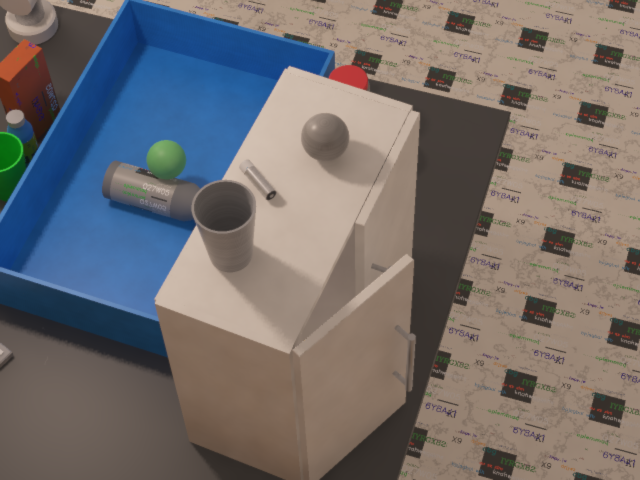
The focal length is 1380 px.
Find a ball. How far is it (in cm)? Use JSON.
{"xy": [166, 159], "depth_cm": 230.8}
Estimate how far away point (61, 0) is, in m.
3.786
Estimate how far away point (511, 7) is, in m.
3.732
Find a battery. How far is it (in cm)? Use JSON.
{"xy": [257, 179], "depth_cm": 187.9}
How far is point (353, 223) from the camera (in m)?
1.858
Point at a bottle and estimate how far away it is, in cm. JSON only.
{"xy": [149, 191], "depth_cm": 234.2}
